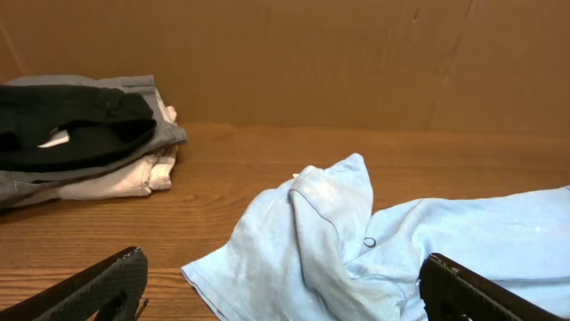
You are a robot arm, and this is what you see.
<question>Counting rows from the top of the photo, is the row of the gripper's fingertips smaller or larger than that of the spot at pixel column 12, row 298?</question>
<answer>The row number is smaller for the gripper's fingertips.</answer>
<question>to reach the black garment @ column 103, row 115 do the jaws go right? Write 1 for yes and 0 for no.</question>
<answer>0</answer>
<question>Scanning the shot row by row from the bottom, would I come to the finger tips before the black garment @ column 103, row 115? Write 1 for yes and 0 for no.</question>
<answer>1.</answer>
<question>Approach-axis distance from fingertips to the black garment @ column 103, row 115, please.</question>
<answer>11 in ahead.</answer>
